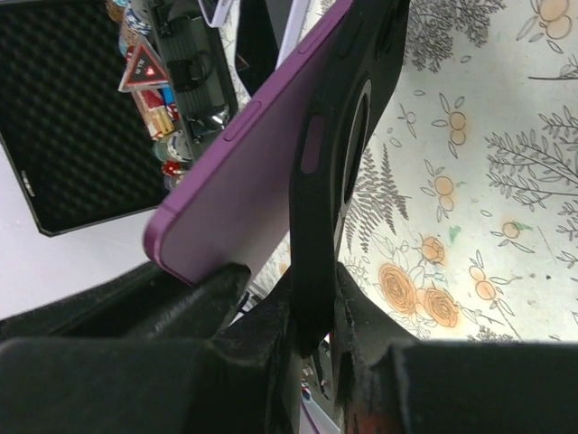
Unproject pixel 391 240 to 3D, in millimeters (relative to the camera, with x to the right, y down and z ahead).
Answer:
(71, 17, 265)

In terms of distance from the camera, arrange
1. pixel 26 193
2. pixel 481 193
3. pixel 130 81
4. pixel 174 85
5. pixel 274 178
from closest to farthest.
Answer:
pixel 274 178 → pixel 481 193 → pixel 174 85 → pixel 130 81 → pixel 26 193

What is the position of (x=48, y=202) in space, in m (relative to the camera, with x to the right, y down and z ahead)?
(-0.367, -0.023, 0.624)

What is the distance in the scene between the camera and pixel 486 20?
0.514ft

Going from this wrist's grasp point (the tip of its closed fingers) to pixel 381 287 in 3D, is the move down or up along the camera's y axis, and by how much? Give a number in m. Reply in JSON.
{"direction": "down", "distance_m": 0.034}

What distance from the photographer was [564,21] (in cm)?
13.1

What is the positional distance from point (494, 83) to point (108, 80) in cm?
60.6

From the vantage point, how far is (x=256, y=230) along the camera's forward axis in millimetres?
152

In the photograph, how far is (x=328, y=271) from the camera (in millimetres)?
103

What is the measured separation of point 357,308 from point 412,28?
0.523ft

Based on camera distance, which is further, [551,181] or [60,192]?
[60,192]

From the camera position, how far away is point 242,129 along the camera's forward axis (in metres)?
0.124

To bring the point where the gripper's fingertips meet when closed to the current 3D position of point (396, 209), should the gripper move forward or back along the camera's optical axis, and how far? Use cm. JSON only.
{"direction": "forward", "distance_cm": 10.0}

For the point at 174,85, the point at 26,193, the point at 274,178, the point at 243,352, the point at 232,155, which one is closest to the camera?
the point at 243,352

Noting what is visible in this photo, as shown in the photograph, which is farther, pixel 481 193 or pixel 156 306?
pixel 481 193

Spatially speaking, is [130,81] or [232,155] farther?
[130,81]

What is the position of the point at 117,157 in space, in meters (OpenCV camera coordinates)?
(-0.271, -0.094, 0.644)

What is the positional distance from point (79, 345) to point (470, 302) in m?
0.222

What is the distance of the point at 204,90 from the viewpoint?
458mm

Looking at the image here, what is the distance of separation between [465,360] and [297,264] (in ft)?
0.246

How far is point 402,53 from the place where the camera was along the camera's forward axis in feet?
0.632

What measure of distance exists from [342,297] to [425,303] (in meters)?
0.172

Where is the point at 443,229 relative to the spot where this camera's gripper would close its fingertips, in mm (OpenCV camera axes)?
(78, -13, 68)

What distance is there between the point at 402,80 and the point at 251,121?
120mm

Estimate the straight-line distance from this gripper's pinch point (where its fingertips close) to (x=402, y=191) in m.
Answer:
0.114

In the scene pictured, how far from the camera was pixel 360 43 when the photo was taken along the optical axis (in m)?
0.129

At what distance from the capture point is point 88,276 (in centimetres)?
71.6
